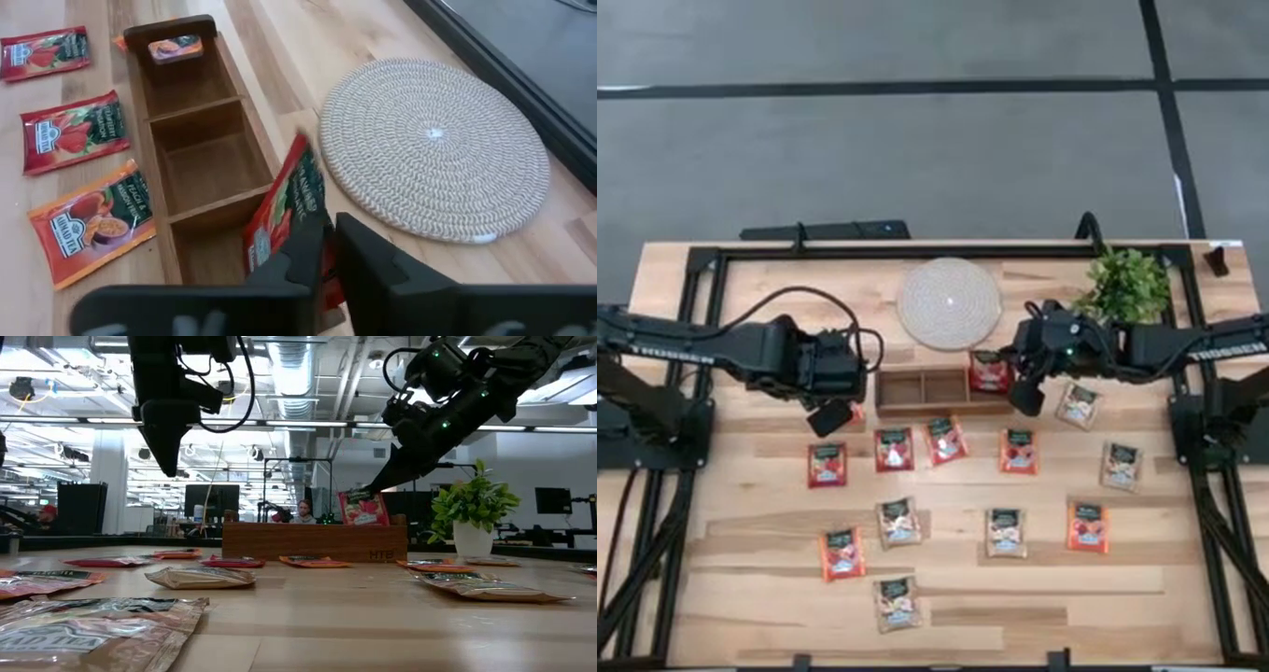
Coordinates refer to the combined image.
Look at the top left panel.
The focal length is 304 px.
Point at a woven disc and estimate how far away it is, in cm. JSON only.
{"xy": [434, 149], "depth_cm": 25.7}
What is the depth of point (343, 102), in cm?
28.1
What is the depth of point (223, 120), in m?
0.229
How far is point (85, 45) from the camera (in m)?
0.307
